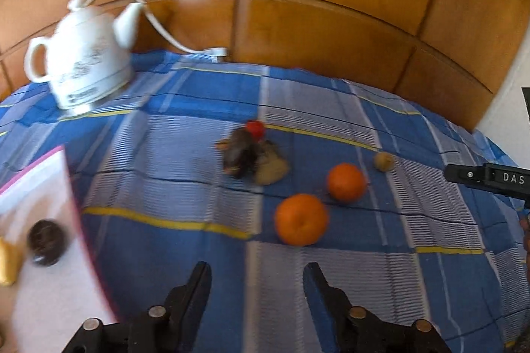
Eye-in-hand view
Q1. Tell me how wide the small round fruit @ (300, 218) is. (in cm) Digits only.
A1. 4.3

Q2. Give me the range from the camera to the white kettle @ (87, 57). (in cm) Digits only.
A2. 21.0

